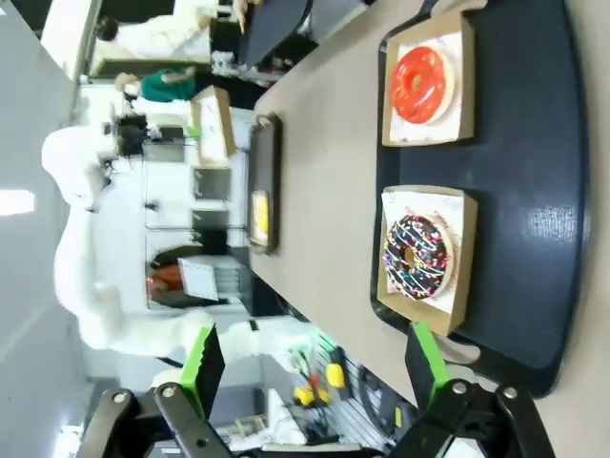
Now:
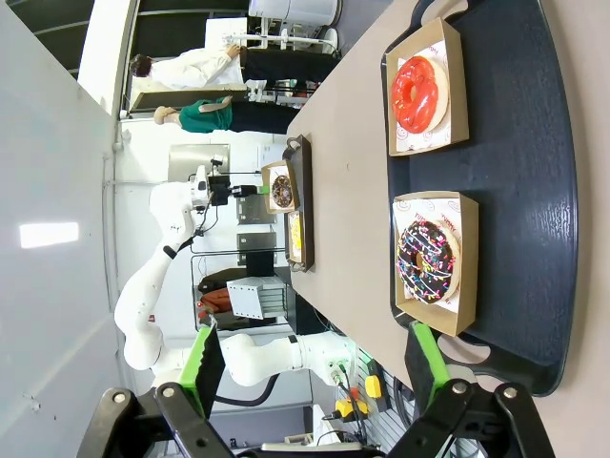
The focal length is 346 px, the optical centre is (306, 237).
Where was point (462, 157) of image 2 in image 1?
[463, 155]
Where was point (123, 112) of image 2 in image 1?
[84, 76]
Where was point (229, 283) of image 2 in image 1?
[182, 261]
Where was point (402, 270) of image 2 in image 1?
[390, 264]
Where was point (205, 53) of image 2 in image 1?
[174, 21]
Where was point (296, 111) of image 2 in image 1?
[263, 87]
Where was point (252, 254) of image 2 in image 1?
[206, 231]
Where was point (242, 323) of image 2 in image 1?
[193, 301]
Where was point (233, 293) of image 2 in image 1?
[186, 271]
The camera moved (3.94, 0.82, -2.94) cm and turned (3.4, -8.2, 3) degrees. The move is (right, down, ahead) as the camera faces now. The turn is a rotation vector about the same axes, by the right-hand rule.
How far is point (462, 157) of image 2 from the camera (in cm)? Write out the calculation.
Match in image 1: (463, 155)
Lens distortion: too large to triangulate
Depth by eye ≈ 34.2 cm
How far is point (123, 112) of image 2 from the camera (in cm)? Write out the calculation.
Match in image 1: (84, 76)
Lens distortion: too large to triangulate
Depth by eye ≈ 413.4 cm
